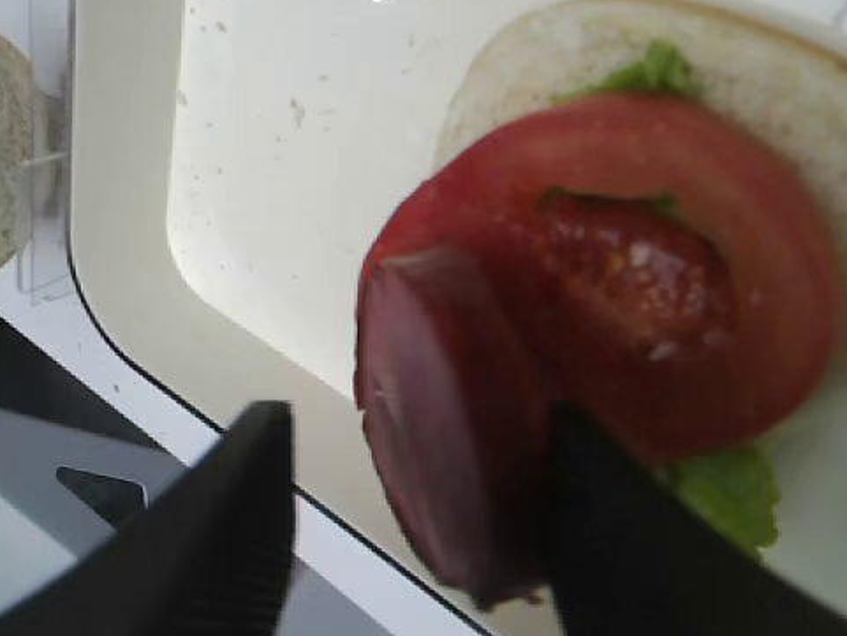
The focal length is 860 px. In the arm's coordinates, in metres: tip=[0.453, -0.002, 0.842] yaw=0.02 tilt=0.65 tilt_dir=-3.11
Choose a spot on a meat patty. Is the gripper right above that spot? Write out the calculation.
Meat patty: pixel (451, 418)
Where the gripper would land: (419, 470)
Error right in the picture ≈ 0.006 m
Error up in the picture ≈ 0.013 m
Picture right, in the arm's axes = (cos(yaw), sin(yaw)) = (cos(0.02), sin(0.02)) = (1.000, 0.020)
Picture up, in the arm's axes = (-sin(yaw), cos(yaw)) = (-0.020, 1.000)
Move = error right * picture right + error up * picture up = 0.006 * (1.000, 0.020) + 0.013 * (-0.020, 1.000) = (0.006, 0.013) m
New position = tip + move = (0.453, -0.002) + (0.006, 0.013) = (0.459, 0.011) m
Distance to move = sqrt(0.006^2 + 0.013^2) = 0.014 m
Lined up (within 0.02 m)? 0.014 < 0.02, so yes
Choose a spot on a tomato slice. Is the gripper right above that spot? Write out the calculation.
Tomato slice: pixel (682, 293)
Where the gripper would land: (419, 470)
Error right in the picture ≈ 0.021 m
Error up in the picture ≈ 0.021 m
Picture right, in the arm's axes = (cos(yaw), sin(yaw)) = (cos(0.02), sin(0.02)) = (1.000, 0.020)
Picture up, in the arm's axes = (-sin(yaw), cos(yaw)) = (-0.020, 1.000)
Move = error right * picture right + error up * picture up = 0.021 * (1.000, 0.020) + 0.021 * (-0.020, 1.000) = (0.021, 0.021) m
New position = tip + move = (0.453, -0.002) + (0.021, 0.021) = (0.474, 0.019) m
Distance to move = sqrt(0.021^2 + 0.021^2) = 0.030 m
Lined up (within 0.02 m)? 0.030 >= 0.02, so no
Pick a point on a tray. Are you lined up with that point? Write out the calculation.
Tray: pixel (134, 103)
Where the gripper would land: (419, 470)
Error right in the picture ≈ -0.122 m
Error up in the picture ≈ 0.024 m
Picture right, in the arm's axes = (cos(yaw), sin(yaw)) = (cos(0.02), sin(0.02)) = (1.000, 0.020)
Picture up, in the arm's axes = (-sin(yaw), cos(yaw)) = (-0.020, 1.000)
Move = error right * picture right + error up * picture up = -0.122 * (1.000, 0.020) + 0.024 * (-0.020, 1.000) = (-0.122, 0.022) m
New position = tip + move = (0.453, -0.002) + (-0.122, 0.022) = (0.331, 0.020) m
Distance to move = sqrt((-0.122)^2 + 0.022^2) = 0.124 m
Lined up (within 0.02 m)? 0.124 >= 0.02, so no
